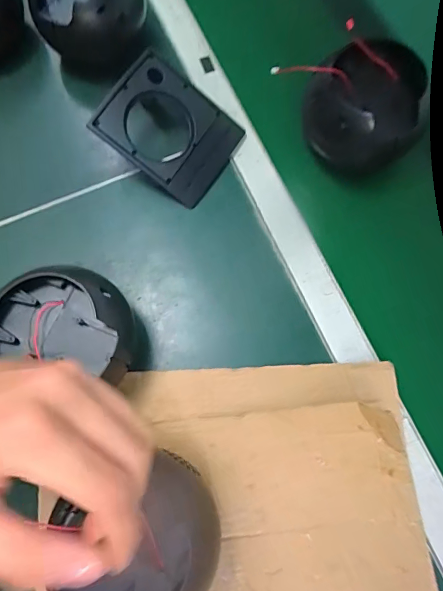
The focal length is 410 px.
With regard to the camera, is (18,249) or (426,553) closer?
(426,553)

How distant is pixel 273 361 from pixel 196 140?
0.26m

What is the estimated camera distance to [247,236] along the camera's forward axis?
0.46 meters

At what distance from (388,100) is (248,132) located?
15.7cm

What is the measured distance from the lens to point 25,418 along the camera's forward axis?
15.6 centimetres

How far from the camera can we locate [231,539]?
0.37m

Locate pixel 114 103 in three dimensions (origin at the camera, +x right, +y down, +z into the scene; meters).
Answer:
(-0.116, -0.208, 0.443)

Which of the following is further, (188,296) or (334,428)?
(188,296)

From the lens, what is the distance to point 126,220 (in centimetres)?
47.8

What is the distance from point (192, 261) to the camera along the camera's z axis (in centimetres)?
45.2

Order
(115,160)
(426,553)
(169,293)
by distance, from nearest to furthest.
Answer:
(426,553) → (169,293) → (115,160)

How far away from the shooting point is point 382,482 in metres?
0.36

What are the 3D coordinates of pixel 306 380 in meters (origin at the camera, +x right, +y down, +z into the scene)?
(0.083, 0.083, 0.400)

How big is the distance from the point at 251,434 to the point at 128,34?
0.49 metres

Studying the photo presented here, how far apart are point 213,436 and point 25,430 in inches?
10.40

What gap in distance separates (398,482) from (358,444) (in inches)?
1.76

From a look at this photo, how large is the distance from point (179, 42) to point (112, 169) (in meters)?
0.21

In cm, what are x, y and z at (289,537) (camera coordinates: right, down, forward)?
(6.1, 21.8, 36.9)

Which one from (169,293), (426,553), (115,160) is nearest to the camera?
(426,553)

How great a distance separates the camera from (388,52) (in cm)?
40.1

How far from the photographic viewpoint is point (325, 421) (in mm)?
385

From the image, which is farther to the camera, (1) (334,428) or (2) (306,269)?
(2) (306,269)

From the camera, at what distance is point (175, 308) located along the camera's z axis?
0.44m
